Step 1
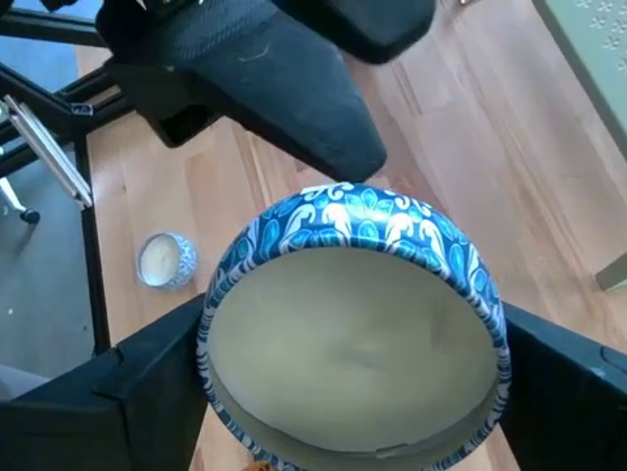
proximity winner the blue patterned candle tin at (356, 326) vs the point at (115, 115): the blue patterned candle tin at (356, 326)
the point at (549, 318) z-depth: 357 millimeters
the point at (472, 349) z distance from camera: 86 millimeters
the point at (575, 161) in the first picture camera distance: 379 millimeters
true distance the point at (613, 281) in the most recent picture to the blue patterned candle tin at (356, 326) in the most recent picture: 320 millimeters
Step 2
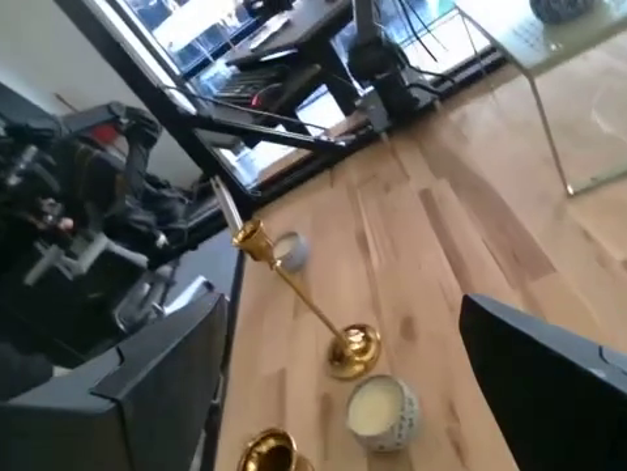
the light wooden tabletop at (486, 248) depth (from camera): 465 millimeters
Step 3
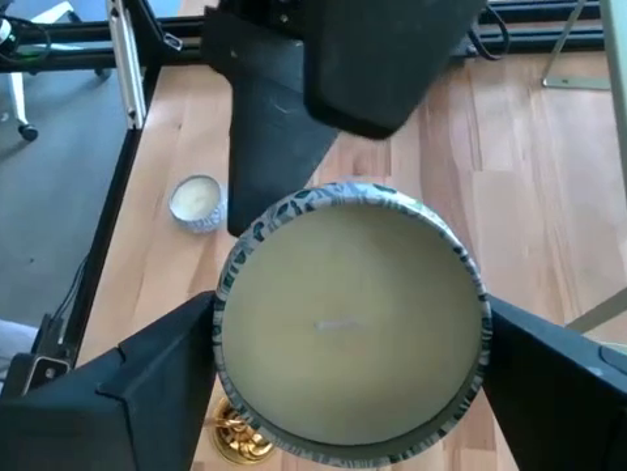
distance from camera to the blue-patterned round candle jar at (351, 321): 95 millimeters
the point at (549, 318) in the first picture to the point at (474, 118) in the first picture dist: 199 millimeters
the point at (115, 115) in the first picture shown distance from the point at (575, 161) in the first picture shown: 547 millimeters
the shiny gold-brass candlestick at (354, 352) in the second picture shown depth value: 456 millimeters
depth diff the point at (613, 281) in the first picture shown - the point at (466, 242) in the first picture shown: 238 millimeters
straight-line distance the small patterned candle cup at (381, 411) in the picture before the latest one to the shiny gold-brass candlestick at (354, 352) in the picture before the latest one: 99 millimeters
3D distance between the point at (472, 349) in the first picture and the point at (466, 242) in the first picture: 22 millimeters
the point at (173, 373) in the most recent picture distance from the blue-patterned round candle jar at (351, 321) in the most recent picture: 40 millimeters
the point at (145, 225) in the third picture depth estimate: 489 millimeters
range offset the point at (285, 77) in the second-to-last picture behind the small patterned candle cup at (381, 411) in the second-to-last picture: 868 millimeters
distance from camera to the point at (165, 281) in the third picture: 456 millimeters
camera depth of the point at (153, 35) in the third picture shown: 549 millimeters
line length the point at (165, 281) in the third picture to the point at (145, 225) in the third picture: 77 millimeters
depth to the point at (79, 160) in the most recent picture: 1642 millimeters
